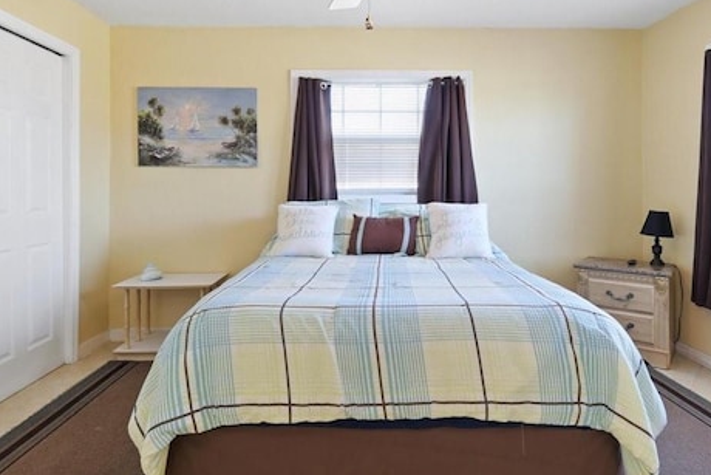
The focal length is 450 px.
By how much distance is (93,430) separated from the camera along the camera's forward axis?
7.49ft

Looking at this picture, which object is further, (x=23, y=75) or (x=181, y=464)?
(x=23, y=75)

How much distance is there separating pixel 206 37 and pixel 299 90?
0.84 m

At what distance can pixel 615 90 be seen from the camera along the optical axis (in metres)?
3.41

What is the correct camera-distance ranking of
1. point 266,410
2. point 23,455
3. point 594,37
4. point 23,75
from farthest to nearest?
point 594,37
point 23,75
point 23,455
point 266,410

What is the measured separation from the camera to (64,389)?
2.77 metres

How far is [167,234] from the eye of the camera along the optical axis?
11.7 feet

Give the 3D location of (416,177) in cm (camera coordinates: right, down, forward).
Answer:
(50, -49, 355)

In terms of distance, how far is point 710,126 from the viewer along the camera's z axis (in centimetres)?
265

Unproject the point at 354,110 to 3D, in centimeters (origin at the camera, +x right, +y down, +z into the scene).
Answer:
(0, -103, 354)

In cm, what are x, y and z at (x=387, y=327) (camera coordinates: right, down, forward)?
(11, 30, 154)

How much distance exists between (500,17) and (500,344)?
2.65 metres

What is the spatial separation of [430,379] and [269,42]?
2.92m

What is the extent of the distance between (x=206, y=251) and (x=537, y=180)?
2691 millimetres

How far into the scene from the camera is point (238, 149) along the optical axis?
11.5 feet

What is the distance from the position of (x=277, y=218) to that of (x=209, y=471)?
2121 mm

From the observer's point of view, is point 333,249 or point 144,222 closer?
point 333,249

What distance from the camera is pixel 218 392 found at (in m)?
1.50

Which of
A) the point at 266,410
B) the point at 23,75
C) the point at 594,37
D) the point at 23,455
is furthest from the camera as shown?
the point at 594,37

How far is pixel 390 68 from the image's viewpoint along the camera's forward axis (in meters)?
3.42

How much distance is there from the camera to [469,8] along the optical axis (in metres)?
2.98

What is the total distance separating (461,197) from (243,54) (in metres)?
2.03
